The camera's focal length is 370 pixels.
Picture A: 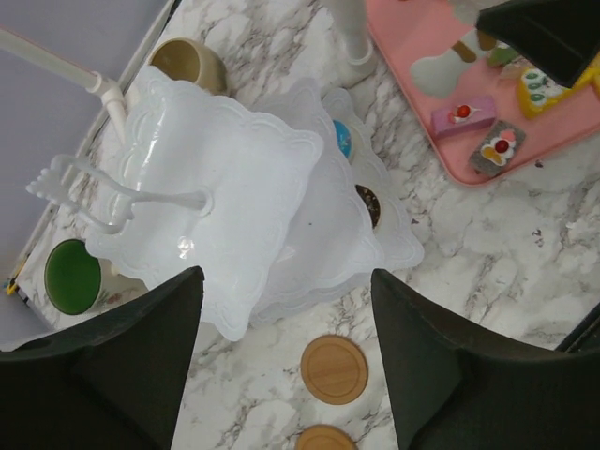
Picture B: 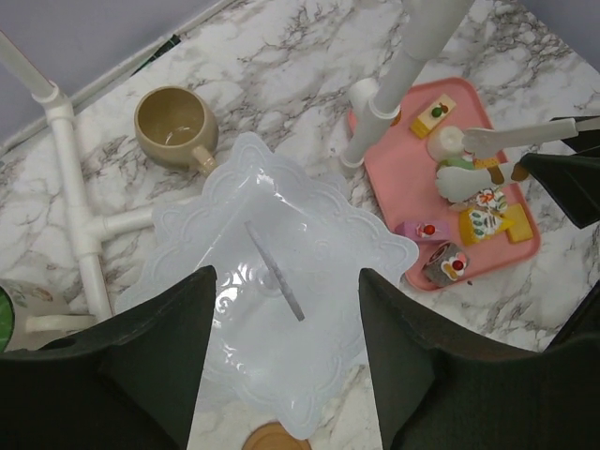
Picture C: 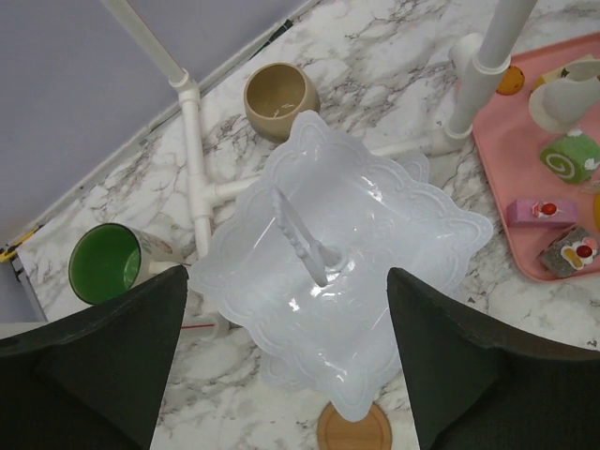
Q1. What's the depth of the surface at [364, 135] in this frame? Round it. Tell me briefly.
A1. Roughly 53 centimetres from the viewpoint.

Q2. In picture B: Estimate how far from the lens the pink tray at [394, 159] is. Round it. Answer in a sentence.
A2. I'd say 56 centimetres.

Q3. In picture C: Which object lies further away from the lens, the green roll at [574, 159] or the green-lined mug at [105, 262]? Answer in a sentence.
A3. The green-lined mug is further.

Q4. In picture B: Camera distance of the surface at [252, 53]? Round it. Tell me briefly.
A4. Depth: 57 centimetres.

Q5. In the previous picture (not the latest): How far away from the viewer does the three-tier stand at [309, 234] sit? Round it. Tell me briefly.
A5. Estimated at 26 centimetres.

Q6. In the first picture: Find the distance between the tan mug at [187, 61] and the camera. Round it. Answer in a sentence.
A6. The depth is 50 centimetres.

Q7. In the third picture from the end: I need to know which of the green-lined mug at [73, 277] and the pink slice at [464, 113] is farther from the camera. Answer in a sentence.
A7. The green-lined mug is the more distant one.

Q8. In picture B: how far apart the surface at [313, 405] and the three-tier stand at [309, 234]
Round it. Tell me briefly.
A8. Around 11 centimetres.

